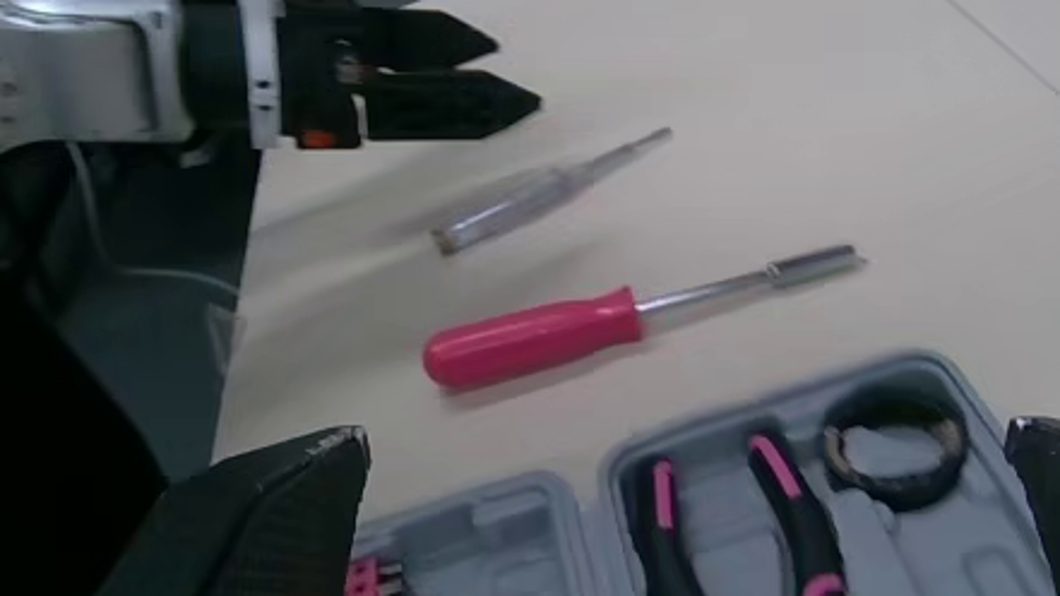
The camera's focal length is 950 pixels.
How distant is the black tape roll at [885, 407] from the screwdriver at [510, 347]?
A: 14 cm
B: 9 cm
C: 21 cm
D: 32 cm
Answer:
A
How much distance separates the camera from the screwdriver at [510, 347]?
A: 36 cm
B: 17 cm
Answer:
A
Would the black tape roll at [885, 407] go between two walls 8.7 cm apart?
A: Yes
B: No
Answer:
A
